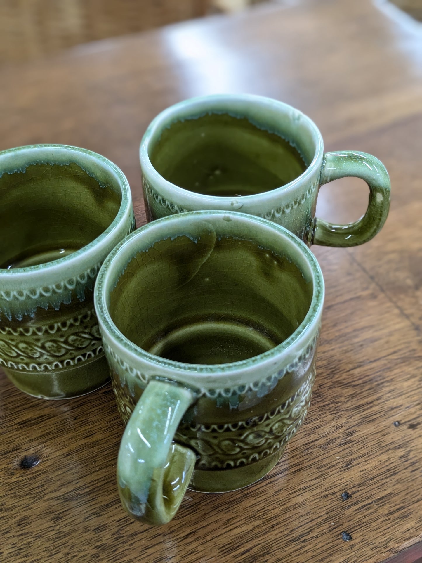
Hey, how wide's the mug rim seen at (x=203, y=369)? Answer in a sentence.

From the image, the width of the mug rim seen at (x=203, y=369) is estimated at 8.0 centimetres.

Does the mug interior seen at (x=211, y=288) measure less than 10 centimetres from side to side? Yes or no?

Yes.

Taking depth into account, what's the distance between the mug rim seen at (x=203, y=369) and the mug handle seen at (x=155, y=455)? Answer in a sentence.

The estimated distance from the mug handle seen at (x=155, y=455) to the mug rim seen at (x=203, y=369) is 3.2 centimetres.

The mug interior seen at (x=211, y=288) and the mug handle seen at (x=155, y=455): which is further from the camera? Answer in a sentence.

Checking the mug interior seen at (x=211, y=288) against the mug handle seen at (x=155, y=455), the farther from the camera turns out to be the mug interior.

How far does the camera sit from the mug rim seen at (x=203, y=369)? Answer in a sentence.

Along the camera's viewing axis, the mug rim seen at (x=203, y=369) is 28.5 centimetres out.

